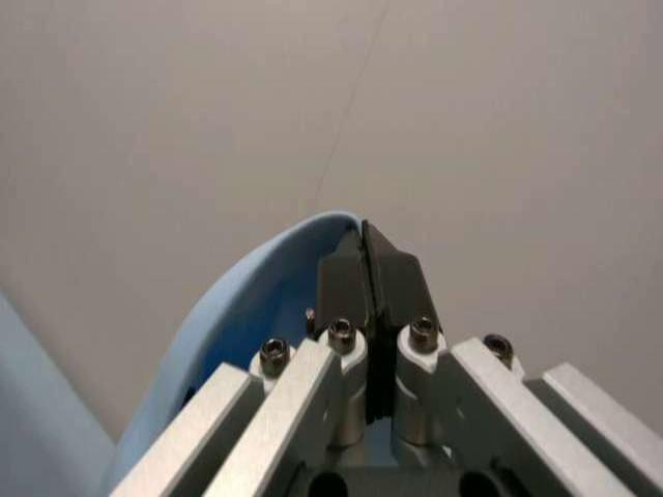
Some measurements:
Prompt: camera to the surface at 501,110 distance pls
Roughly is fine. Tell me briefly.
Response: About 63 centimetres.

Prompt: Which has the larger distance to the camera, the surface at 546,317 or the surface at 109,241? Answer in a sentence.
Response: The surface at 109,241 sits farther back.

Prompt: What's the straight distance from the surface at 287,85 over to the surface at 544,81? Roughly is fine. Tell me briefly.
Response: Best guess: 53 centimetres.

Prompt: Calculate the distance from the surface at 247,135 to the surface at 501,110. Roughly is fine. Tell me briefly.
Response: Roughly 55 centimetres.

